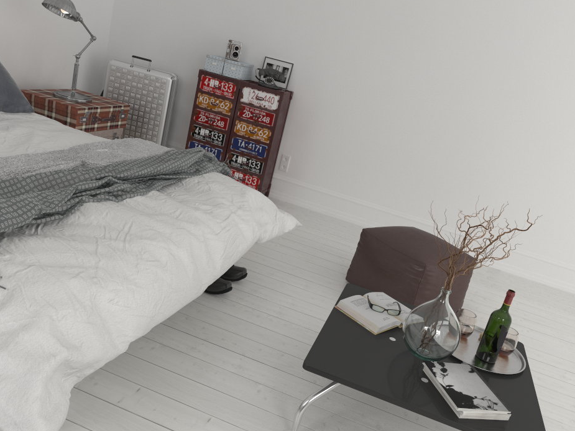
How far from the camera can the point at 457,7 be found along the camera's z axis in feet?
13.5

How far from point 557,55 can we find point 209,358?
335 cm

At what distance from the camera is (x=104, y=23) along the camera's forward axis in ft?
16.0

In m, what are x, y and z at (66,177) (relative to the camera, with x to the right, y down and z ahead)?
(-0.88, -0.15, 2.20)

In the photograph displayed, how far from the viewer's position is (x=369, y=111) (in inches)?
176

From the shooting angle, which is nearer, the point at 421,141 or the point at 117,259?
the point at 117,259

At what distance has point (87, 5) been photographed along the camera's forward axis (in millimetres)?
4594

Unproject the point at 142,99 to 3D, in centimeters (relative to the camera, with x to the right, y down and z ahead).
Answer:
(-125, -100, 473)

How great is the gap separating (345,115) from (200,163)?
1.88m

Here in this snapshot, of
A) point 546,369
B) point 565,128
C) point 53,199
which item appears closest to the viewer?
point 53,199

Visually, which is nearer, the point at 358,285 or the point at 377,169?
the point at 358,285

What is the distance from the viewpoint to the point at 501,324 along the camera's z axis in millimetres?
2130

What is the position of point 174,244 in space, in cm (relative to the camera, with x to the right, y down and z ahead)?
(-43, 11, 211)

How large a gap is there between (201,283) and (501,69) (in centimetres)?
306

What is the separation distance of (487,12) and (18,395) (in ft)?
13.1

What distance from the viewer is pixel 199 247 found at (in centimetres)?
223

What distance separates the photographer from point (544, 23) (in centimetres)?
398

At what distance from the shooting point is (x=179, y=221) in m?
2.27

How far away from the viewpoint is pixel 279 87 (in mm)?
4497

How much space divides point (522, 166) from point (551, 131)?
0.32 metres

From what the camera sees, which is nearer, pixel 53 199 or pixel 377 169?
pixel 53 199

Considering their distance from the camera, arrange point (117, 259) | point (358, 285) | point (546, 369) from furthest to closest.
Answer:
point (358, 285)
point (546, 369)
point (117, 259)

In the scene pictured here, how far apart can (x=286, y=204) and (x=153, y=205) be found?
8.08ft
